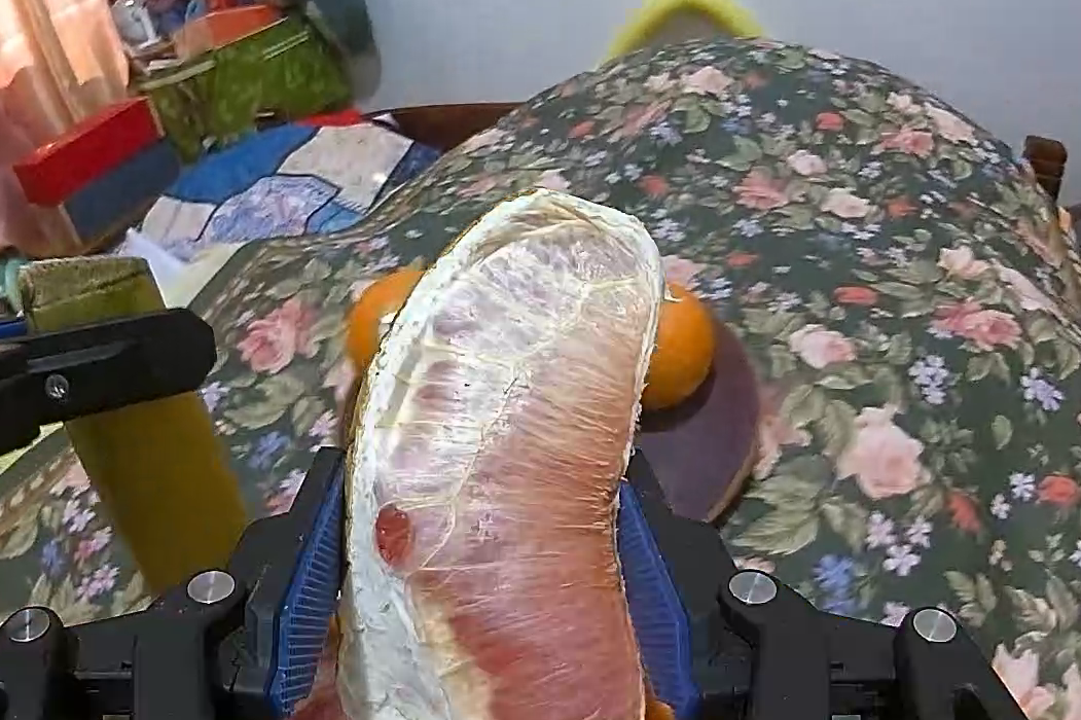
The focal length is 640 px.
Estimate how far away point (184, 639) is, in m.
0.07
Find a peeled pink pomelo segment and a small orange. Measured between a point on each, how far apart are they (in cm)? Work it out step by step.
Peeled pink pomelo segment: at (491, 657), depth ≈ 9.1 cm
Small orange: at (685, 342), depth ≈ 26.1 cm
Difference in the image plane ≈ 9.7 cm
Depth difference = 26.1 − 9.1 = 17.0 cm
Distance = √(difference in the image plane² + depth difference²) = √(9.7² + 17.0²) = 19.6 cm
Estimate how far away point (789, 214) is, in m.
0.43
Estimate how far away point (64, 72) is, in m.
1.40
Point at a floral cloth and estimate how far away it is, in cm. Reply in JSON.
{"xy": [959, 435], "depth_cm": 22.8}
